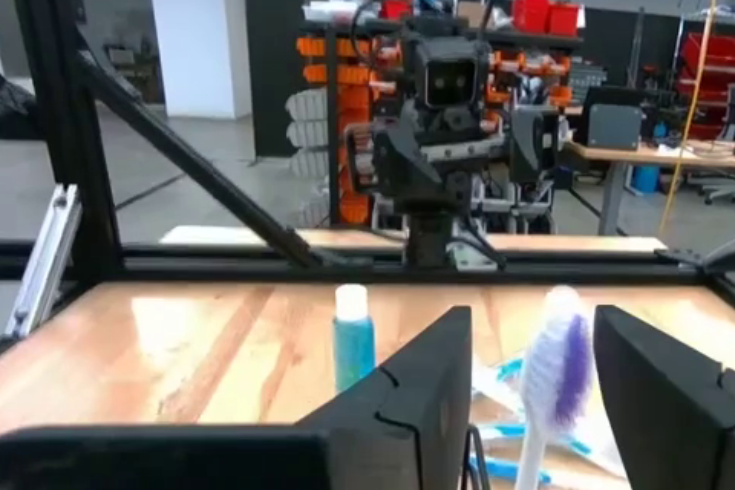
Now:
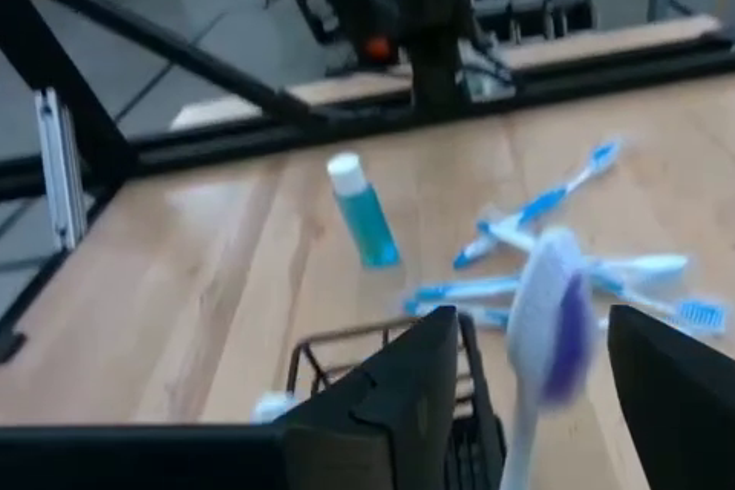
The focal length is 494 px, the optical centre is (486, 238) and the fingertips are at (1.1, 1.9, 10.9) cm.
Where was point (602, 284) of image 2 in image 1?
[572, 445]
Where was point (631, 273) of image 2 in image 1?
[599, 438]
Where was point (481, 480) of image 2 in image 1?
out of view
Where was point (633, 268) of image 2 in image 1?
[600, 434]
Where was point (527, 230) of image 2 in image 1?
[504, 383]
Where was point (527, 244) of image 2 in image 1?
[504, 397]
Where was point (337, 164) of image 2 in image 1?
[346, 290]
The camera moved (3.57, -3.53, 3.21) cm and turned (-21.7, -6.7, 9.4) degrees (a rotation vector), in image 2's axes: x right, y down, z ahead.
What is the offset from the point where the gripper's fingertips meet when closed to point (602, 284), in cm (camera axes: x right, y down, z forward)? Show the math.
Match in image 1: (572, 445)
Lens distortion: small
Without the rotation = (572, 445) rotated by (21.7, 6.7, -9.4) degrees = (641, 230)
Disparity in y = 230 - 284 = -54 px
Pixels from centre = 230 - 238 = -8 px
Depth = (focal length * move down - pixels from centre * move ahead) / disparity = (494 * (-3.53) - (-8) * 3.21) / (-54) = (-1743.82 - (-25.68)) / (-54) = -1718.14 / (-54) = 31.8 cm
Right of the camera = (x - centre x) * depth / focal length = (602 - 486) * 31.8 / 494 = 7.5 cm
Down from the camera = (y - centre y) * depth / focal length = (284 - 238) * 31.8 / 494 = 3.0 cm
From the fingertips = (right, down, depth) - fingertips = (7.5, 3.0, 31.8) - (1.1, 1.9, 10.9) = (6.4, 1.1, 20.9) cm
Is that point where the fingertips would close? no
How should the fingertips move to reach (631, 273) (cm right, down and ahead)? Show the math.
Match in image 1: (599, 438)
Lens distortion: small
Without the rotation = (599, 438) rotated by (21.7, 6.7, -9.4) degrees = (668, 220)
Disparity in y = 220 - 273 = -53 px
Pixels from centre = 220 - 238 = -18 px
Depth = (focal length * move down - pixels from centre * move ahead) / disparity = (494 * (-3.53) - (-18) * 3.21) / (-53) = (-1743.82 - (-57.78)) / (-53) = -1686.04 / (-53) = 31.8 cm
Right of the camera = (x - centre x) * depth / focal length = (631 - 486) * 31.8 / 494 = 9.3 cm
Down from the camera = (y - centre y) * depth / focal length = (273 - 238) * 31.8 / 494 = 2.3 cm
From the fingertips = (right, down, depth) - fingertips = (9.3, 2.3, 31.8) - (1.1, 1.9, 10.9) = (8.2, 0.4, 20.9) cm
Is that point where the fingertips would close? no
